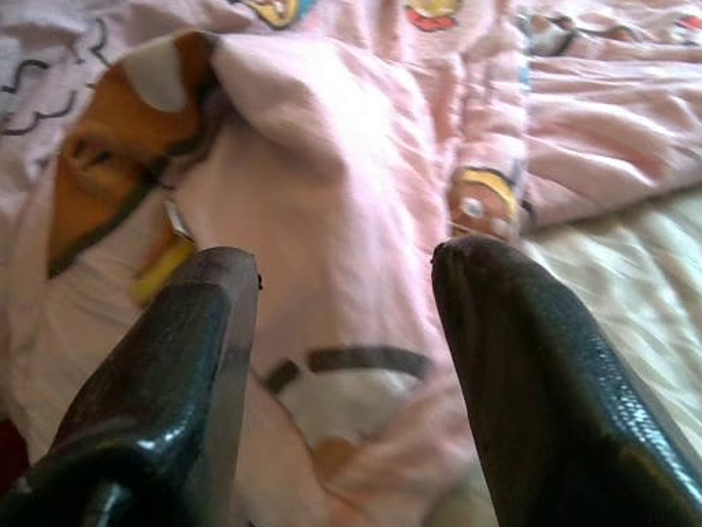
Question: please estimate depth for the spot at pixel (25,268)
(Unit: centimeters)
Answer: It's about 32.6cm away.

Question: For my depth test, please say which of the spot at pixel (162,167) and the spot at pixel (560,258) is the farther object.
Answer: It would be the spot at pixel (560,258).

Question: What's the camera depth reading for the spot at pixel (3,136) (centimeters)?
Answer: It's about 36.4cm away.

